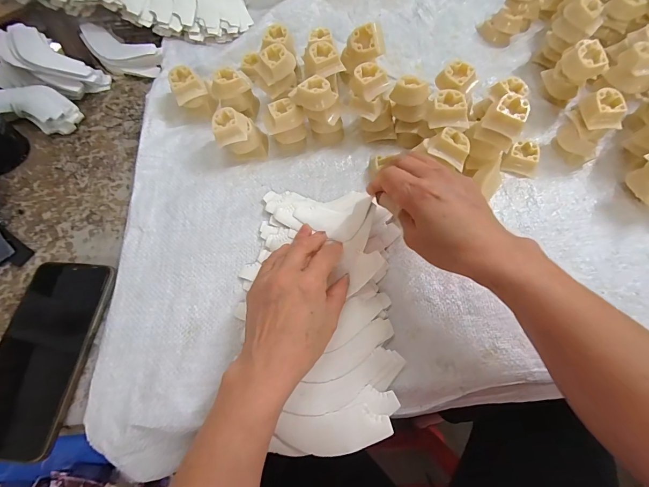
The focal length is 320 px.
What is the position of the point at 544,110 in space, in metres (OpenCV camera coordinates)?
(0.284, -0.171, 0.415)

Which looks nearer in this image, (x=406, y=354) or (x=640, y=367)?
(x=640, y=367)

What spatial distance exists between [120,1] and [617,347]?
2.103 feet

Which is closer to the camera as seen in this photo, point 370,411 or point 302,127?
point 370,411

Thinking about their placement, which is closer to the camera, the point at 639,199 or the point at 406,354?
the point at 406,354

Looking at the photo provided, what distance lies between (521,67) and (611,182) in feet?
0.663

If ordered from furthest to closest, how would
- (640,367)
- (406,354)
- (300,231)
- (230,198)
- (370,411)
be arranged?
(230,198), (300,231), (406,354), (370,411), (640,367)

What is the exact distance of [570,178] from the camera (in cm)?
37.3

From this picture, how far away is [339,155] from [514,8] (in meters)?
0.354

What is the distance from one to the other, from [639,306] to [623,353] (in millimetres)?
166

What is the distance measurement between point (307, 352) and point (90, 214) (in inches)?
11.61

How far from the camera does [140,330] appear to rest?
0.294 metres

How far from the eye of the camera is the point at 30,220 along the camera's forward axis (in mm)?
352

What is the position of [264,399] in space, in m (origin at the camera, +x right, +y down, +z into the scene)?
(-0.041, 0.107, 0.220)

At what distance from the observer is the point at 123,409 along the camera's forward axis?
0.266 m

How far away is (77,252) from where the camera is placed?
1.108 ft

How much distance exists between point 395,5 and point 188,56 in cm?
32.0

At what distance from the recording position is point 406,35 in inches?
19.14

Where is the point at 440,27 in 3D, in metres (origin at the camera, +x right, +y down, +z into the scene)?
(0.178, -0.333, 0.493)

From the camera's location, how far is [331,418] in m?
0.262

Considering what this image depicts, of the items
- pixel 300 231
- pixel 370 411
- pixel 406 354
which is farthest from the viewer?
pixel 300 231

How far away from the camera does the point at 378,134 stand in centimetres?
38.8

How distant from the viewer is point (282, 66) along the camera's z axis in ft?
1.228
